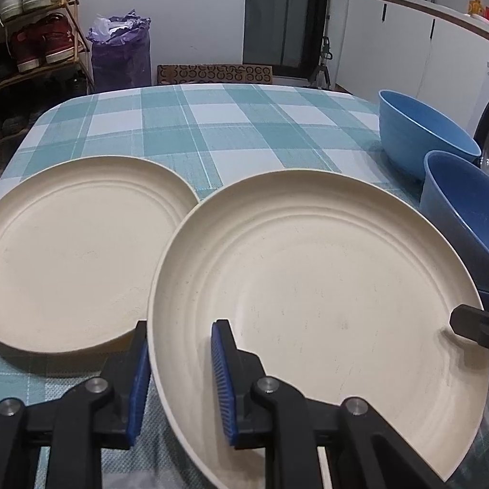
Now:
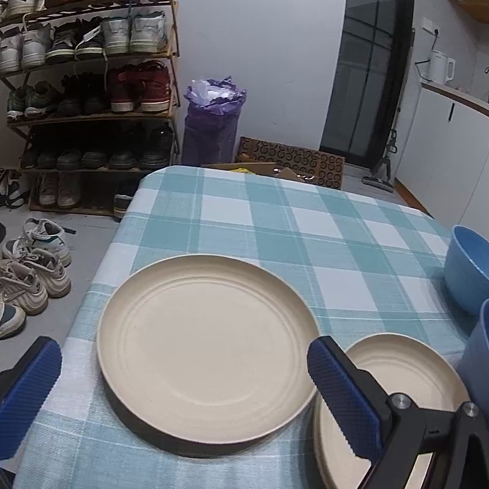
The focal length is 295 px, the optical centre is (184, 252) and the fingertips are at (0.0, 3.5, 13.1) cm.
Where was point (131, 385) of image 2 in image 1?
out of view
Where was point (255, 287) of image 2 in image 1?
[131, 179]
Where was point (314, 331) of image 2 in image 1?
[196, 207]
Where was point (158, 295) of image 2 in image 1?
[28, 213]
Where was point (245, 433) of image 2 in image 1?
[113, 332]
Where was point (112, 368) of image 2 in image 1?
out of view
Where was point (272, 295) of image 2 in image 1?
[150, 182]
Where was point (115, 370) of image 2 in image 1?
out of view
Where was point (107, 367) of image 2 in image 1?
out of view
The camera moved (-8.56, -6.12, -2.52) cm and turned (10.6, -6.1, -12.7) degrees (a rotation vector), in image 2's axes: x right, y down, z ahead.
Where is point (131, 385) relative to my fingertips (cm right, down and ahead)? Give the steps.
Same point in image 1: out of view, so can't triangulate
Estimated depth ≈ 21.5 cm
Right of the camera ≈ -4.2 cm
Down from the camera ≈ 10.6 cm
From the fingertips = (right, down, depth) − fingertips = (-4.2, 10.6, 21.5) − (0.0, 3.5, 13.1) = (-4.2, 7.1, 8.4) cm
Would the fingertips close on that exact spot? no
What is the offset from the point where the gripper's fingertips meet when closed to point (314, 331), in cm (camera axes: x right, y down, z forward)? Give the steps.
Same point in image 1: (196, 207)
Lens distortion: too large to triangulate
Estimated depth ≈ 24.9 cm
Right of the camera ≈ 12.2 cm
Down from the camera ≈ 7.4 cm
From the fingertips = (right, down, depth) − fingertips = (12.2, 7.4, 24.9) − (0.0, 3.5, 13.1) = (12.2, 3.9, 11.8) cm
Would the fingertips close on that exact spot? no
